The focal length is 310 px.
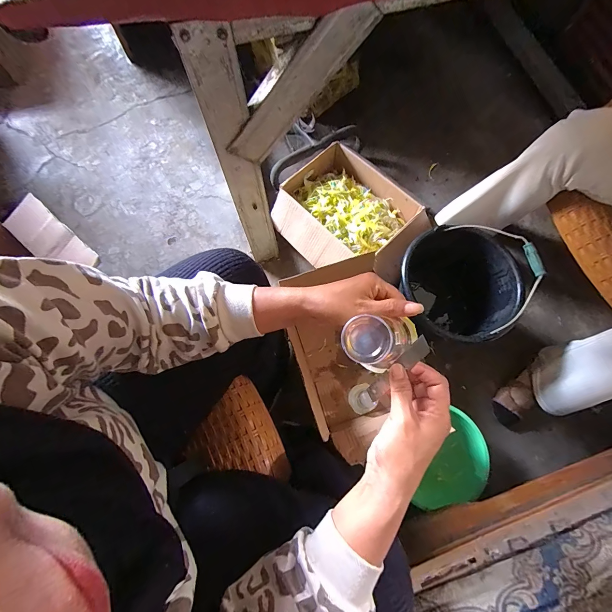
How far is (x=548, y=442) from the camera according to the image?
0.79m

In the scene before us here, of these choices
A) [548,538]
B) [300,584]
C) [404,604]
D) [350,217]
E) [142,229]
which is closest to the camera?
[300,584]

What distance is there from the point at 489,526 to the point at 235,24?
2.663 ft

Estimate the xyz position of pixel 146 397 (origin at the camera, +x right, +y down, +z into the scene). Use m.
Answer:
(-0.339, 0.194, 0.651)

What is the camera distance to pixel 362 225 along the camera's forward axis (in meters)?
0.87

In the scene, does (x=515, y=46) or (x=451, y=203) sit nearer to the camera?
(x=451, y=203)

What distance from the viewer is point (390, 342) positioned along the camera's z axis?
236mm

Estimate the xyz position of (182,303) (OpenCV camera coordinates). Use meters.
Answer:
(-0.142, -0.003, 0.353)

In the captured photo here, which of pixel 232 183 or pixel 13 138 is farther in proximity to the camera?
pixel 13 138

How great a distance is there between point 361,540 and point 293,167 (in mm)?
913

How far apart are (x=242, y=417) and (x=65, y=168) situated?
1079 mm

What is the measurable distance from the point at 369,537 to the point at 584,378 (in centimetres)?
59.2

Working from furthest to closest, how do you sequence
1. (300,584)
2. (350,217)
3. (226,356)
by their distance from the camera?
(350,217) > (226,356) > (300,584)

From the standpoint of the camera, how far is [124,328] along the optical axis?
29.9cm

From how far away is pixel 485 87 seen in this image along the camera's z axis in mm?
1242

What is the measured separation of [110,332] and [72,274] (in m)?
0.06

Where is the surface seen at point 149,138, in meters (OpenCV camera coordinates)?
(-0.546, -0.587, 1.074)

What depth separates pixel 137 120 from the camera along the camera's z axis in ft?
3.57

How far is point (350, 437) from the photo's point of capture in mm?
647

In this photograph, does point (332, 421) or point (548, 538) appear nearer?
point (548, 538)

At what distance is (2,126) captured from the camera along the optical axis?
1.07 meters

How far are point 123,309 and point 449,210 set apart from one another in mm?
780

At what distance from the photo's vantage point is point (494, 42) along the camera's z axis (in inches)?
46.32
